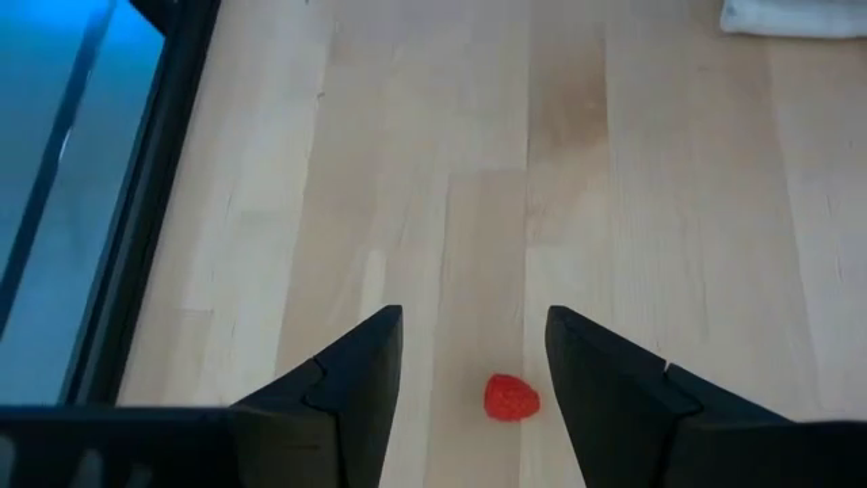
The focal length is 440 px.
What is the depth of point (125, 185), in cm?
28.5
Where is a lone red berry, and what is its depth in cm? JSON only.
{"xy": [511, 397], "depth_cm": 21.3}
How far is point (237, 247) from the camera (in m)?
0.28
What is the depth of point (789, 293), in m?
0.22
